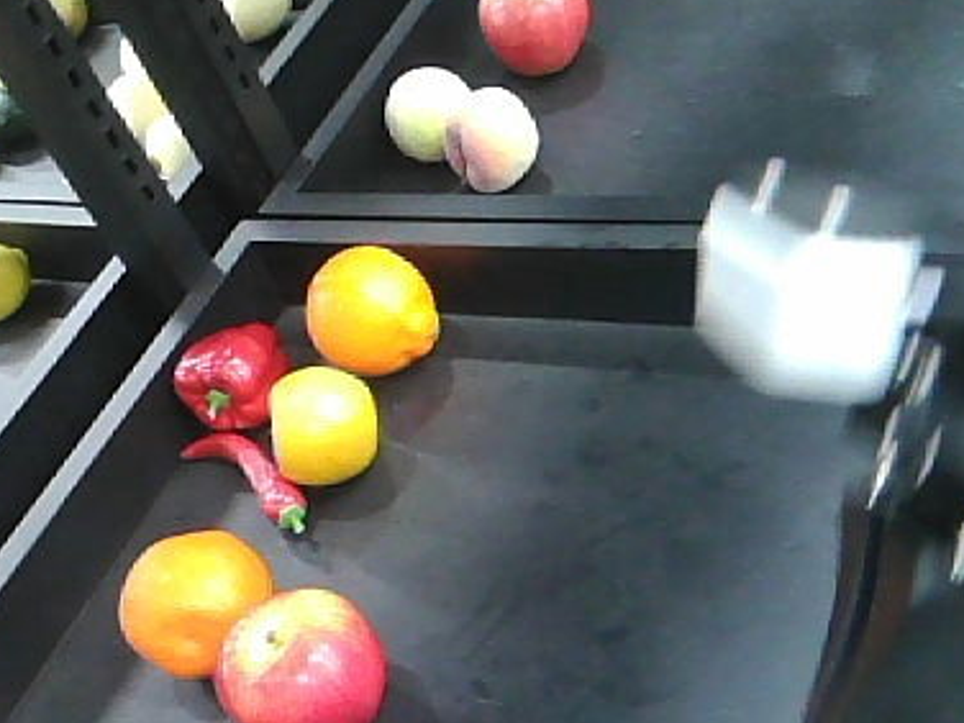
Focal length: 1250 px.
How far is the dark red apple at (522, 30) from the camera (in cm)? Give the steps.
Real size ≈ 9.0 cm
Opposite edges: (483, 30), (585, 30)
Size in pixels = 585 − 483 = 102 px
Depth = focal length × real size / size in pixels = 1250 × 9.0 / 102 = 110.3 cm
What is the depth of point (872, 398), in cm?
29.7
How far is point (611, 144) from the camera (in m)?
1.052
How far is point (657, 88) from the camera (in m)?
1.081
